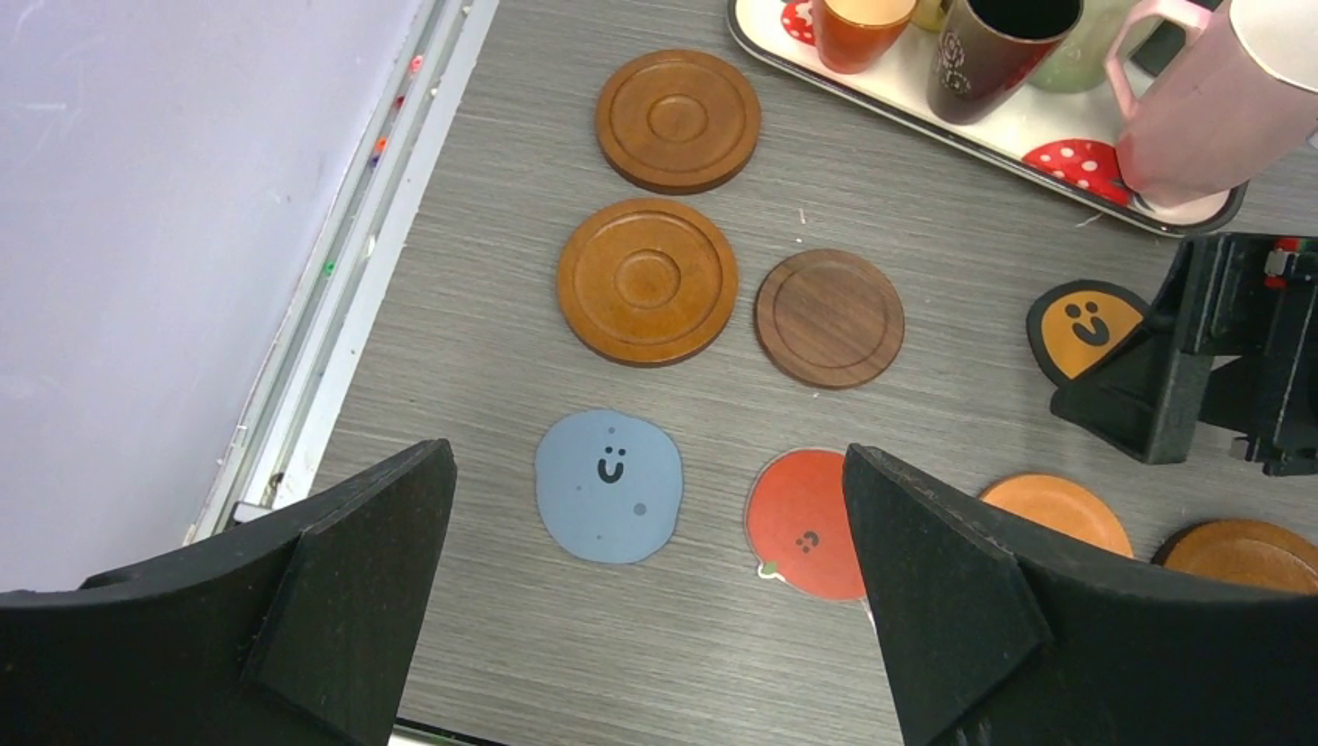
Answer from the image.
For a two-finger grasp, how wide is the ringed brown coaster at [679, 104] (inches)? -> roughly 4.2 inches
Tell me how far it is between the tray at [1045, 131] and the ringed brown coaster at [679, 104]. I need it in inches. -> roughly 9.7 inches
